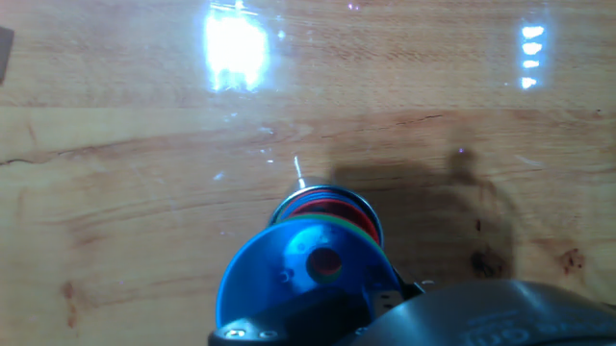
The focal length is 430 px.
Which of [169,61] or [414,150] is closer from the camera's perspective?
[169,61]

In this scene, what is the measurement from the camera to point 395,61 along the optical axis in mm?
445

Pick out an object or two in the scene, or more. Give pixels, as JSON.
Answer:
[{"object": "blue top cup", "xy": [303, 274]}]

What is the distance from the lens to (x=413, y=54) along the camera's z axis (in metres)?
0.445

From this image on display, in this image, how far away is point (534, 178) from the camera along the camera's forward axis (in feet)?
1.562

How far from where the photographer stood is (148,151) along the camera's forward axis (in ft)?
1.449

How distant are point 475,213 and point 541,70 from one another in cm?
16.5

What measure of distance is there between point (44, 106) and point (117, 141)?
0.075 metres

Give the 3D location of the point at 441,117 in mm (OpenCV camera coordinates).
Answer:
(134, -60, 458)

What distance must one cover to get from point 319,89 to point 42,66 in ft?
0.880

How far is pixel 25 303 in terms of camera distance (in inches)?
18.00

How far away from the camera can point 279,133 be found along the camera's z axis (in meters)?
0.448

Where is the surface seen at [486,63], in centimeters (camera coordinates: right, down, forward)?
(17.8, -11.5, 45.2)

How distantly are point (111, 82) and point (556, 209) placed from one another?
48.7 centimetres

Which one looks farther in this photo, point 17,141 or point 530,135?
point 530,135

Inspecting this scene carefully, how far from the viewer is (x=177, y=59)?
42.9cm

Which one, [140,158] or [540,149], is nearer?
[140,158]

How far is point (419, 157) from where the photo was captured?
463mm
